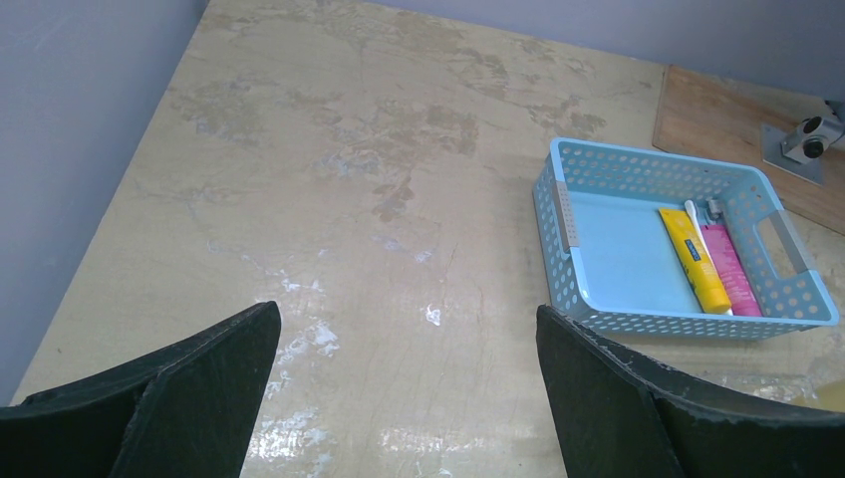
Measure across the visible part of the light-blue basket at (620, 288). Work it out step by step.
Physical size ~ 29.6 cm
Edge pixels: (540, 233), (802, 246)
Size in pixels = sqrt((802 - 540)**2 + (246 - 233)**2) = 262 px
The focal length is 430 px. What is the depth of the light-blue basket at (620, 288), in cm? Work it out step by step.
Depth = focal length * physical size / size in pixels = 430 * 29.6 / 262 = 48.6 cm
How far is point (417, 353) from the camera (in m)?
0.419
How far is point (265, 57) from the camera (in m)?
0.579
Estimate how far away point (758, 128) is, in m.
0.708
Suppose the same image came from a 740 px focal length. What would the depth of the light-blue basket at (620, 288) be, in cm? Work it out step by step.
Depth = focal length * physical size / size in pixels = 740 * 29.6 / 262 = 83.6 cm
